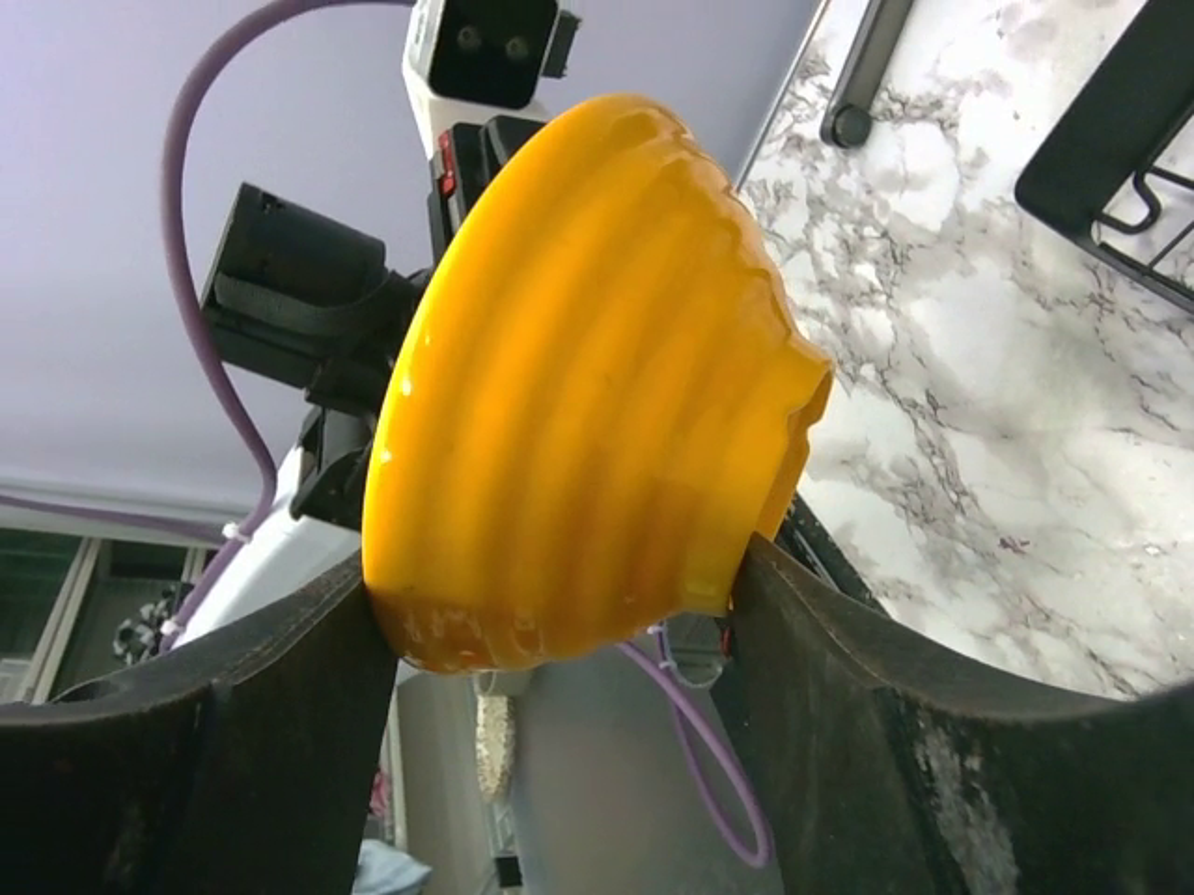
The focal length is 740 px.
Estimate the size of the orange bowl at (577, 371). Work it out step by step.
Real span ~ 9.6 cm
Edge pixels: (506, 667), (699, 146)
Span in the image = sqrt((699 - 506)**2 + (667 - 146)**2) = 556 px
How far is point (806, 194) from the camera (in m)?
0.514
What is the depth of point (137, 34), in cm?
48.3
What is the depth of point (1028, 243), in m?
0.351
